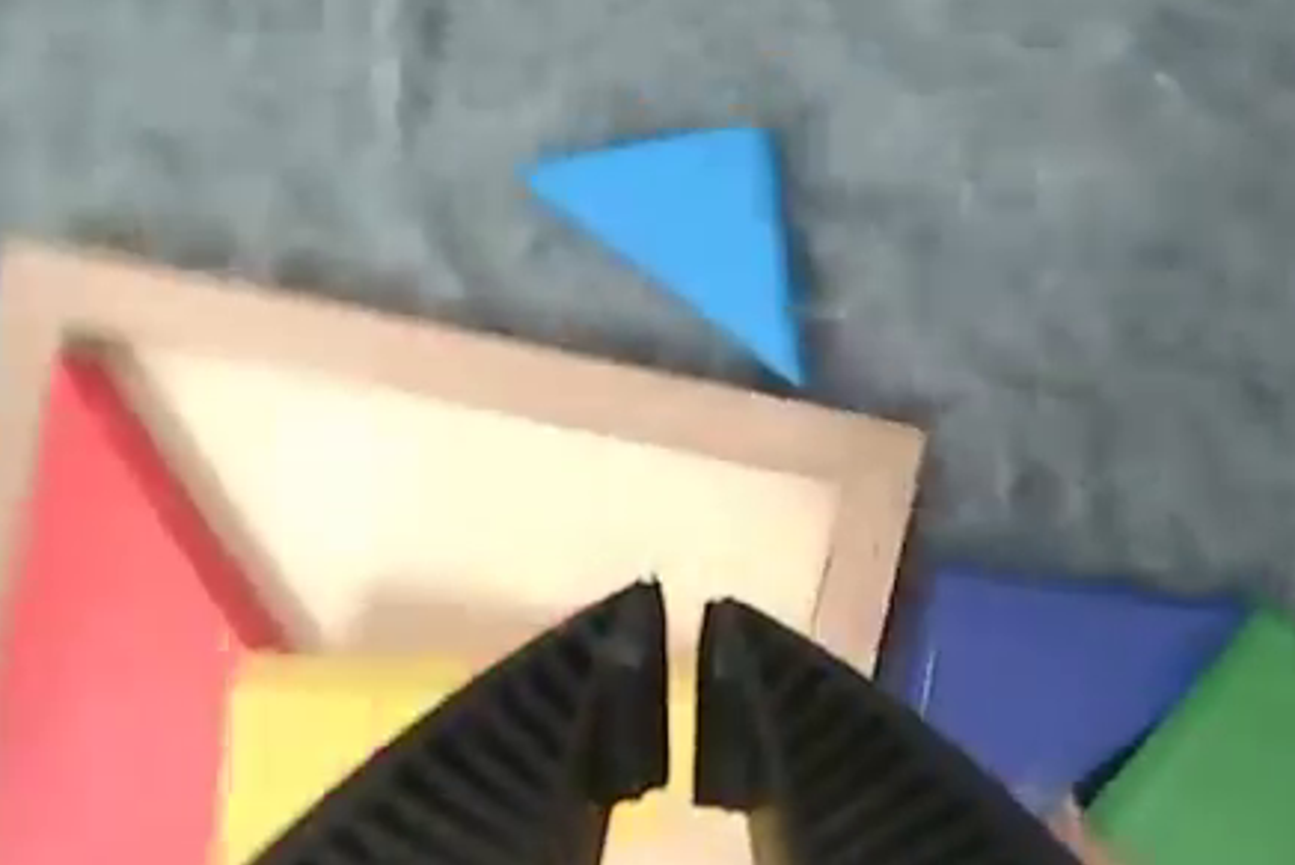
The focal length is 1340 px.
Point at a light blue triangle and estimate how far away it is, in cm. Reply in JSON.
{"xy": [687, 221], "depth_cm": 17.6}
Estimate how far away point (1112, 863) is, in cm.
17.8
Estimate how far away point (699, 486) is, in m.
0.183
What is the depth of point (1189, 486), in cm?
18.4
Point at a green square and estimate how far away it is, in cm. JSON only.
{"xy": [1266, 786], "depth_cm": 17.3}
